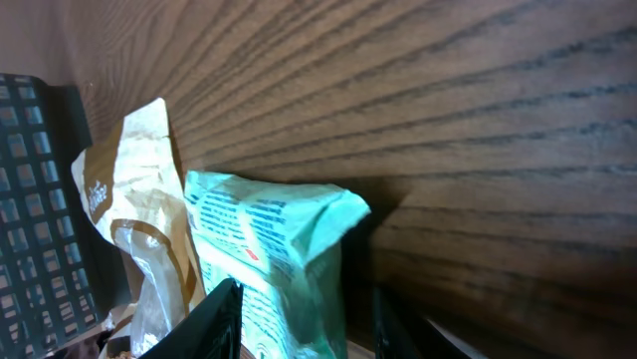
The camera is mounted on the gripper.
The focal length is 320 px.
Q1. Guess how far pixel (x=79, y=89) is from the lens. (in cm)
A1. 41.8cm

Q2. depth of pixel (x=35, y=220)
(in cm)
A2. 38.7cm

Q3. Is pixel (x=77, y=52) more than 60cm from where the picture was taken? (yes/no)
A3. no

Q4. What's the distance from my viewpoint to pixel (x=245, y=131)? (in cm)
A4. 14.3cm

